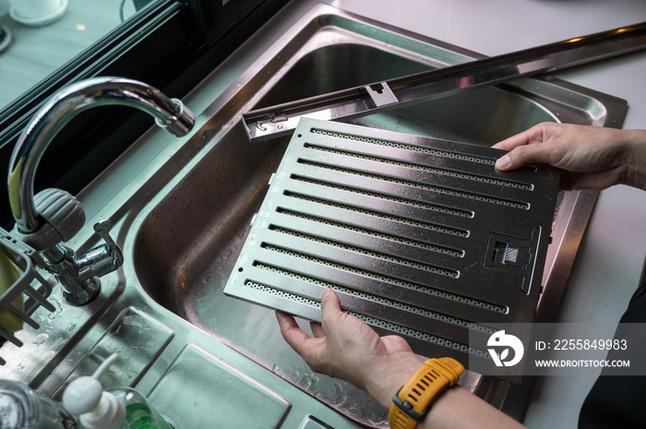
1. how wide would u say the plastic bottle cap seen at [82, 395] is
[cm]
3.3
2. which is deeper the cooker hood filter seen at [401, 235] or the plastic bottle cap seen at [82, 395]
cooker hood filter
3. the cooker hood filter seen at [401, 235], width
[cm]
23.2
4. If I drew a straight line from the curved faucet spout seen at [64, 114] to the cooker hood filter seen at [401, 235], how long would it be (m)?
0.384
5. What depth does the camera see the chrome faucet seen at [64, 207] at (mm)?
592
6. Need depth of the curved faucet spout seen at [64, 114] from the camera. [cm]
54.4
